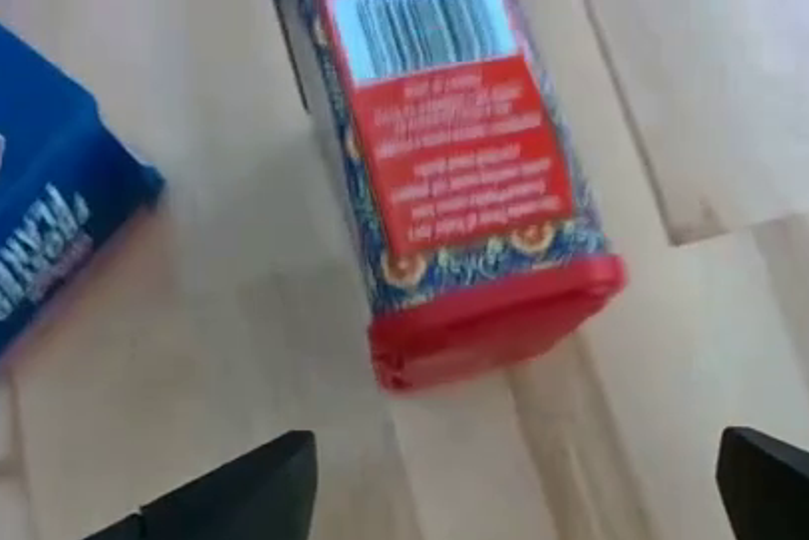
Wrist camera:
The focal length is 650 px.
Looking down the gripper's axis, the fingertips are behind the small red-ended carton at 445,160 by 1.8 cm.
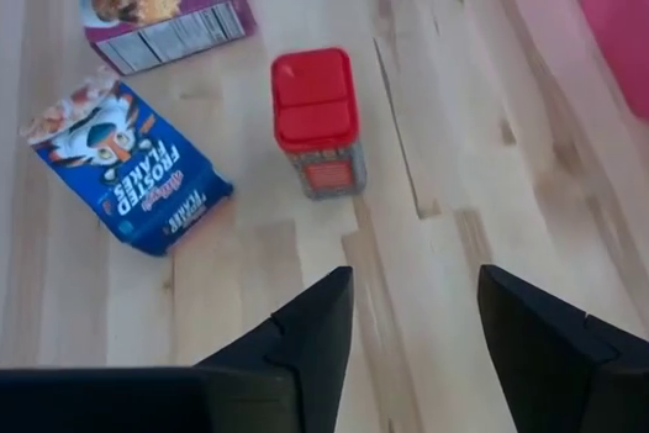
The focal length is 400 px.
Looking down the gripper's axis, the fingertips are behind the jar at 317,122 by 13.1 cm.
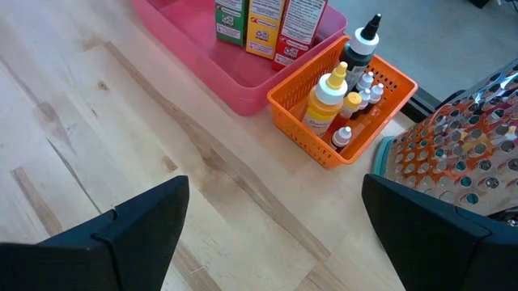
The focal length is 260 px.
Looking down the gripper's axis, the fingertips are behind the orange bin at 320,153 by 17.0 cm.
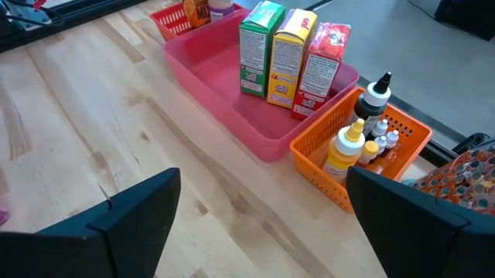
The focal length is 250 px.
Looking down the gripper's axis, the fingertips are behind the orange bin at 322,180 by 16.3 cm.
